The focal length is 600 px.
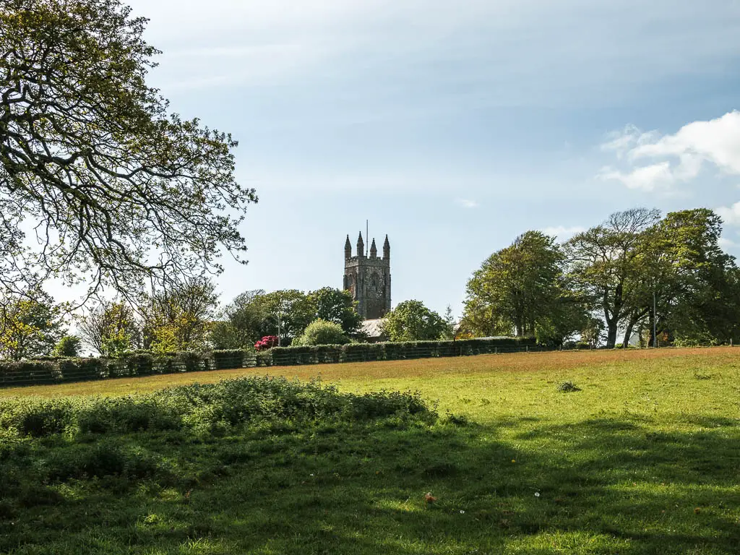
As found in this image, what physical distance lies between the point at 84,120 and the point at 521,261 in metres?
56.1

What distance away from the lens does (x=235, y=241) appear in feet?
54.5

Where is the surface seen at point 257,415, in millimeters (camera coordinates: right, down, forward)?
(-2692, 3298, 14258)

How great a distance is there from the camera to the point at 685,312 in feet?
182

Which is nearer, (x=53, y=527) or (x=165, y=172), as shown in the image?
(x=53, y=527)

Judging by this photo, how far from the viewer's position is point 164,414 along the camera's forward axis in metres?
13.9

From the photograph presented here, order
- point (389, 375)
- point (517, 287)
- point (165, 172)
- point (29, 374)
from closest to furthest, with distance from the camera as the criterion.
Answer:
point (165, 172) < point (389, 375) < point (29, 374) < point (517, 287)

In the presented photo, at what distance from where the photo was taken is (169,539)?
268 inches

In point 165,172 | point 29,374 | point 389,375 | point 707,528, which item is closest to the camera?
point 707,528

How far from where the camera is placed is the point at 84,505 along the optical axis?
26.7 feet

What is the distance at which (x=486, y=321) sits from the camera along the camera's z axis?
2670 inches

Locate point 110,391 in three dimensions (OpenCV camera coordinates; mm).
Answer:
(-13415, 5877, 30734)

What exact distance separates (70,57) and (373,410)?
11.2 metres

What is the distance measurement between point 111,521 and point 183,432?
5330 millimetres

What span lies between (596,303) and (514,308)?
859 cm

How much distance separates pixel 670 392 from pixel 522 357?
87.7ft

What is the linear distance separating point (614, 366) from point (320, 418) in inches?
809

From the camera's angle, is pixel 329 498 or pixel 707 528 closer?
pixel 707 528

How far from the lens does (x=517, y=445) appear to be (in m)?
11.1

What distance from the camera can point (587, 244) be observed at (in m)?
65.1

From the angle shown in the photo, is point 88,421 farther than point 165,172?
No

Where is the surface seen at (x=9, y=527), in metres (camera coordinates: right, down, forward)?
(-4.38, 3.04, 7.21)

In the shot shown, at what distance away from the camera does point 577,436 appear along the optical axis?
11.7 metres
